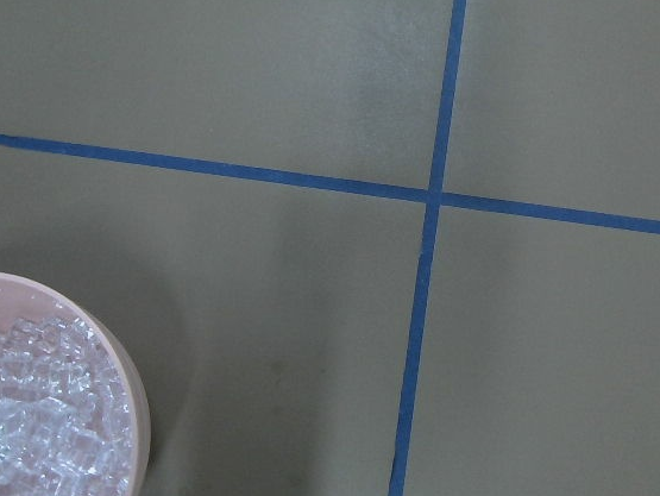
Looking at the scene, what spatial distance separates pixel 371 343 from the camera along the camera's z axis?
15.65 inches

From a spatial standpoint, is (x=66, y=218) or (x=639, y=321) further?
(x=66, y=218)

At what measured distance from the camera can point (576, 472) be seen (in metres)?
0.375

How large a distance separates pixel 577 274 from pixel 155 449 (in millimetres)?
330

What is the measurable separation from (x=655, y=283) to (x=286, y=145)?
29.2 centimetres

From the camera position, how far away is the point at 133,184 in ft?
1.404

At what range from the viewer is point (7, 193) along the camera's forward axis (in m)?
0.432

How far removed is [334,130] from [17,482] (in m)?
0.323

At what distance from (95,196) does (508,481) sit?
0.368 m

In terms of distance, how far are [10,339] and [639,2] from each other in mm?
533

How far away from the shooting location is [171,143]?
17.04 inches

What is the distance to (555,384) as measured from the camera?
386mm

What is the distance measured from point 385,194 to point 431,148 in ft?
0.166

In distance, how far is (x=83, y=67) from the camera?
0.449 m

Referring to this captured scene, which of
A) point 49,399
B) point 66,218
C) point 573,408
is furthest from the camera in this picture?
point 66,218

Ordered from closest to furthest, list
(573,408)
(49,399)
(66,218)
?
1. (49,399)
2. (573,408)
3. (66,218)

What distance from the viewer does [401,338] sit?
39.7 cm

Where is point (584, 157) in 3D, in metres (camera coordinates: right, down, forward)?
(0.193, -0.068, 0.414)

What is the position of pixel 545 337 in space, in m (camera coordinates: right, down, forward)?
(0.155, 0.064, 0.392)

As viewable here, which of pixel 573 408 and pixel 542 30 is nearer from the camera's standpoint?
pixel 573 408

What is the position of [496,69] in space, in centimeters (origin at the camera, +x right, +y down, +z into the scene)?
(13.0, -14.0, 43.1)

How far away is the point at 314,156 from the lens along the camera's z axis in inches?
16.74

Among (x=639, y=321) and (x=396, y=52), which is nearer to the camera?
(x=639, y=321)
